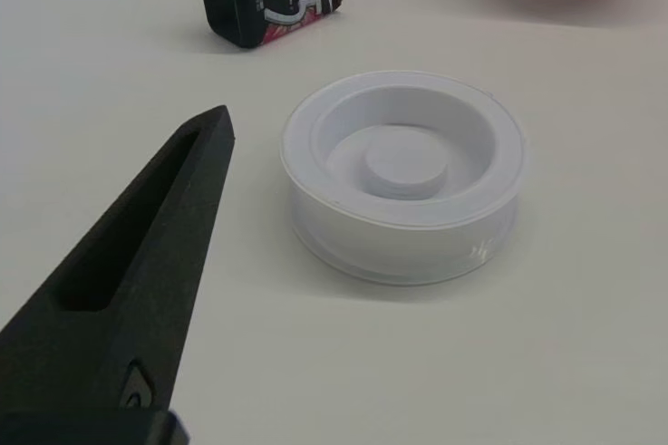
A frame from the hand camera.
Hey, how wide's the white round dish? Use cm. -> 9.1 cm.
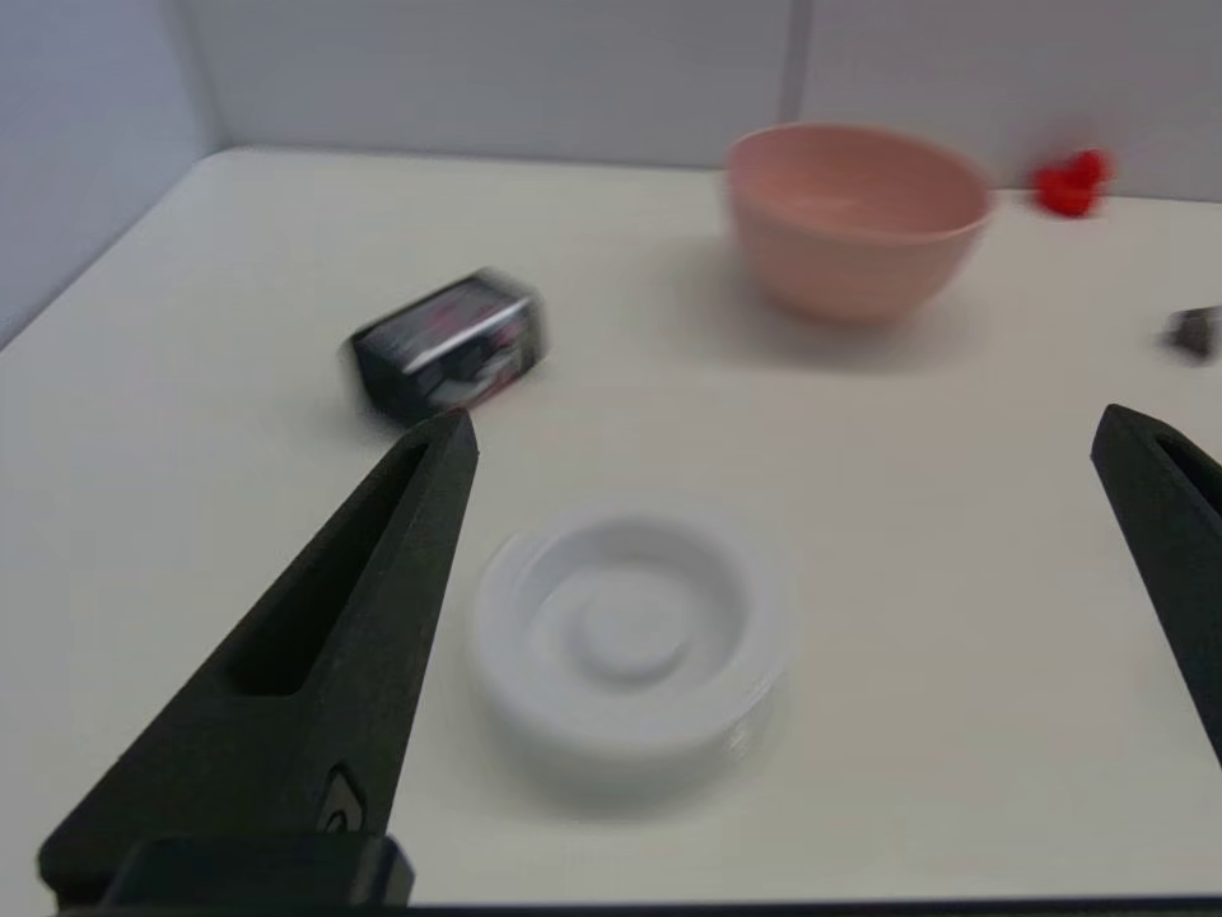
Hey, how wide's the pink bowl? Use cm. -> 12.4 cm.
